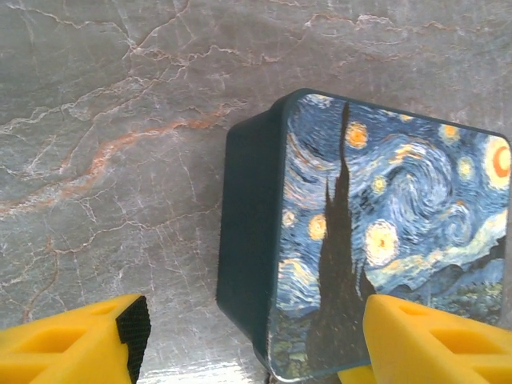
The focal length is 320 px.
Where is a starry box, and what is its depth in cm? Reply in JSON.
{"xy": [356, 199], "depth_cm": 14.8}
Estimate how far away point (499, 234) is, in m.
0.199
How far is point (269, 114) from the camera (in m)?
0.146
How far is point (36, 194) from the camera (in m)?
0.157
